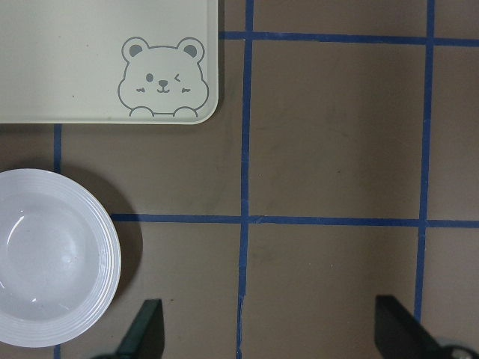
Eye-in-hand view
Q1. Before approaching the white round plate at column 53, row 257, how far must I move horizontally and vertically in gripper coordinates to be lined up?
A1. left 25.4 cm, then down 6.8 cm

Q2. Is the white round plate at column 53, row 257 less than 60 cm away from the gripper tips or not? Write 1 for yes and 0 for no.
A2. 1

